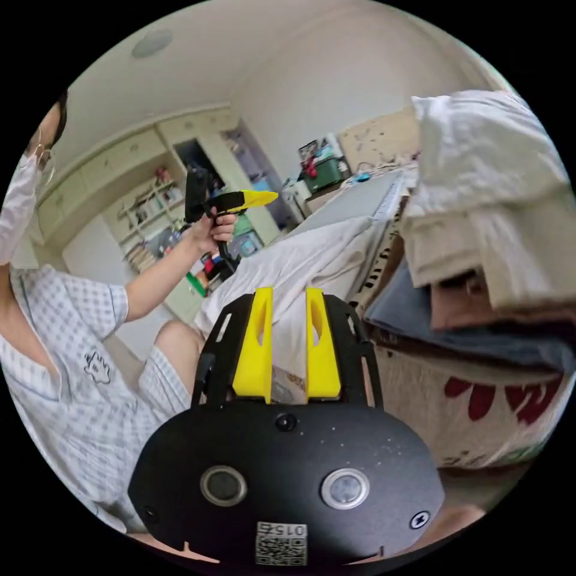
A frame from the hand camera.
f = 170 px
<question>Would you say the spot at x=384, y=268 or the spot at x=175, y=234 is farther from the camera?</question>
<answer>The spot at x=175, y=234</answer>
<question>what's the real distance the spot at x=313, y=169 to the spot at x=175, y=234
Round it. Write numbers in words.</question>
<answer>Two hundred fifteen centimetres</answer>
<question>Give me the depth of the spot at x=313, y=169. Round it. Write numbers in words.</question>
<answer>One hundred ninety-two centimetres</answer>
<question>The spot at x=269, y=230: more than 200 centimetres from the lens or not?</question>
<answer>Yes</answer>
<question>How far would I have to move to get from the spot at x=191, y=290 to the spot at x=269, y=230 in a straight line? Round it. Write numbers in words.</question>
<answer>One hundred sixty-seven centimetres</answer>
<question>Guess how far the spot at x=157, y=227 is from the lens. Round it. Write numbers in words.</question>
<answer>Two hundred eighteen centimetres</answer>
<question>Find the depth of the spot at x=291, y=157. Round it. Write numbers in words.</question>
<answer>Two hundred twenty-seven centimetres</answer>
